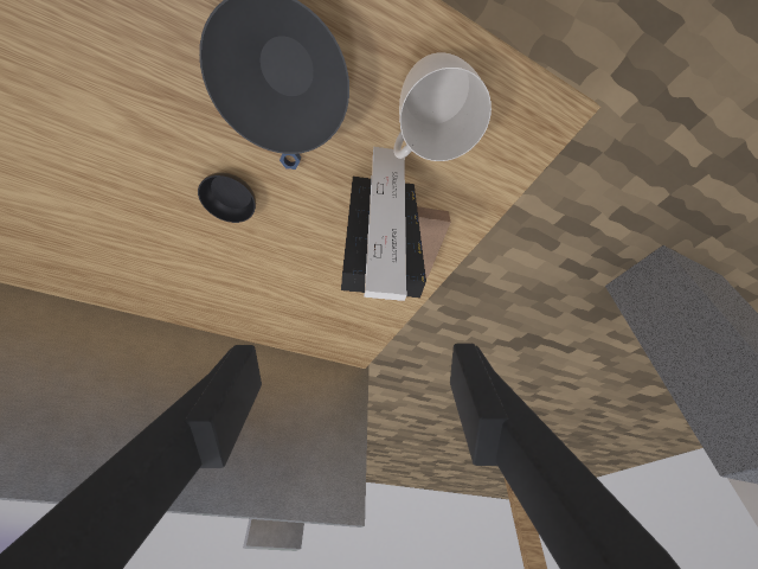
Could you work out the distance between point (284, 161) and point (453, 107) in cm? 24.5
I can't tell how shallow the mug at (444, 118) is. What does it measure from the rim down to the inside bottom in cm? 8.6
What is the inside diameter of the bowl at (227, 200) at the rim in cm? 8.0
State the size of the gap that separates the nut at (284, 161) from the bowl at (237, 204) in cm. 6.4
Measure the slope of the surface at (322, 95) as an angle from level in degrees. 48
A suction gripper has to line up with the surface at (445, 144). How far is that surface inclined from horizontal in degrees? 87
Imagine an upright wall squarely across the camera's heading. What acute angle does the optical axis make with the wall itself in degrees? 47
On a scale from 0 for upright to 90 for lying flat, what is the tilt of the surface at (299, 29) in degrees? 42
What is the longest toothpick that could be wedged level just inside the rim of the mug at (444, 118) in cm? 9.7
